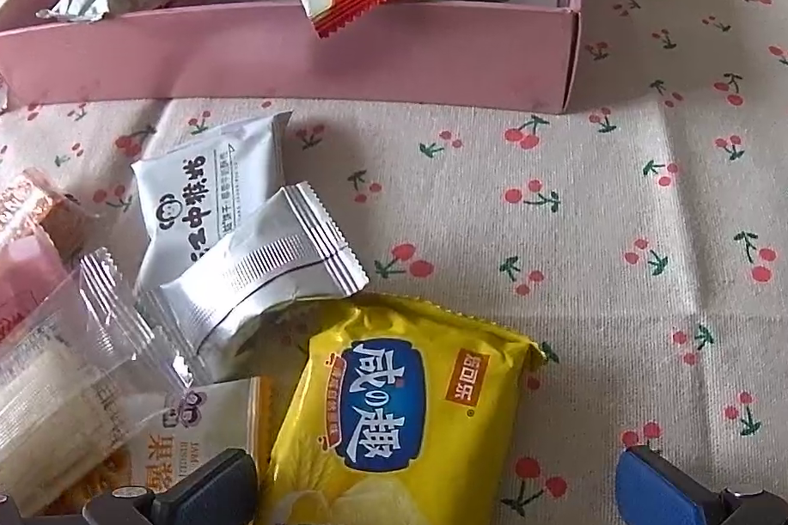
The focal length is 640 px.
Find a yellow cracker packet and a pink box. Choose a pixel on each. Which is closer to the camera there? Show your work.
Yellow cracker packet: at (394, 436), depth ≈ 14.4 cm
Pink box: at (252, 45), depth ≈ 20.8 cm
Compare the depths: 14.4 < 20.8
Answer: yellow cracker packet
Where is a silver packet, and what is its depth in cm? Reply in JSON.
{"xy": [285, 254], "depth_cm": 16.6}
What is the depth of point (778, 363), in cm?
16.5
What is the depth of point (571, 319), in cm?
17.8
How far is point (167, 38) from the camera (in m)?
0.207
